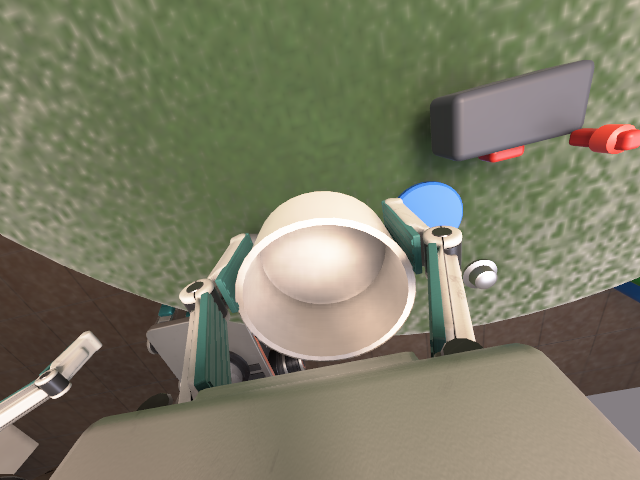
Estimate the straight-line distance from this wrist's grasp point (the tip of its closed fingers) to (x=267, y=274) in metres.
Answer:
0.054

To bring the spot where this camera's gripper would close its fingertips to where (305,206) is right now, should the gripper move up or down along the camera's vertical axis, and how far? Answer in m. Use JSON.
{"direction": "up", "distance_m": 0.019}

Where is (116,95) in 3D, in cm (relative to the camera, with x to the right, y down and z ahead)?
(-23.2, -16.5, 28.5)

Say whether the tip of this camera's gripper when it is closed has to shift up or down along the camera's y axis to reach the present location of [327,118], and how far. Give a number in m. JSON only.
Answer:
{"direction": "up", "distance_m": 0.147}

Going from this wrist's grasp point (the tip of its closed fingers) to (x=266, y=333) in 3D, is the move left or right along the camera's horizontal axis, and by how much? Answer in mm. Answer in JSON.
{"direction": "left", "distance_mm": 33}

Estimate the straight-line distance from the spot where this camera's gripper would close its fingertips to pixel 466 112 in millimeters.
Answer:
180

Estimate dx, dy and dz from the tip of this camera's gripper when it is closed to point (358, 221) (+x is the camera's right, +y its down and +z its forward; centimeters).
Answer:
(2.1, -0.9, -4.5)

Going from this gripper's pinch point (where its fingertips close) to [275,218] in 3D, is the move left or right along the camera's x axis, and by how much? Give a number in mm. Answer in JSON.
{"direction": "left", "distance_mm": 25}

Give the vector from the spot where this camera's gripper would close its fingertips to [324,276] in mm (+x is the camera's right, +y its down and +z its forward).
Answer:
(5, 29, 27)

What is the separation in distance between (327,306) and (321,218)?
0.109 metres

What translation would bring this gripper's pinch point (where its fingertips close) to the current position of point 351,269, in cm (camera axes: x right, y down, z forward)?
(2.6, 2.3, 2.5)

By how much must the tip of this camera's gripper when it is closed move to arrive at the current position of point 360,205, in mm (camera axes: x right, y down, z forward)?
(27, -22, -14)

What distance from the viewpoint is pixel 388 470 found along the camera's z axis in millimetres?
36

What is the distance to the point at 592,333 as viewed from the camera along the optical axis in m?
1.567

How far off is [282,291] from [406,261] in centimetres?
10.9

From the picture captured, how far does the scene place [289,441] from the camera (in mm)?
42

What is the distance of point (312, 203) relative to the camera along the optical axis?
0.478ft

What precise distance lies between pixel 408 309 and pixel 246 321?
97 millimetres

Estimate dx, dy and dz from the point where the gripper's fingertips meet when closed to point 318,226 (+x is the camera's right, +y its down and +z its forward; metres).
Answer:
(0.000, -0.010, 0.007)

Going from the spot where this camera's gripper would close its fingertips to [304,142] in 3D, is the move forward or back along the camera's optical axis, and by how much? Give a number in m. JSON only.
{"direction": "forward", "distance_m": 0.140}
